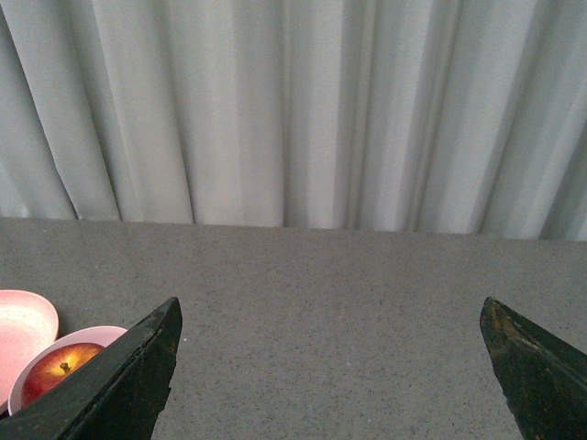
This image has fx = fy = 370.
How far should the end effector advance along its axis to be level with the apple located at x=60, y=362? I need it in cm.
16.9 centimetres
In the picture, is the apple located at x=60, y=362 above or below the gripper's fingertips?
below
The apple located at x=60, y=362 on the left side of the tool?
yes
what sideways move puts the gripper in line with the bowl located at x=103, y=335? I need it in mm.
left 225 millimetres
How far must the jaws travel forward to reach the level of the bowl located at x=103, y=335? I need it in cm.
21.6 centimetres
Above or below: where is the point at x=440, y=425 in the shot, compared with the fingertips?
below
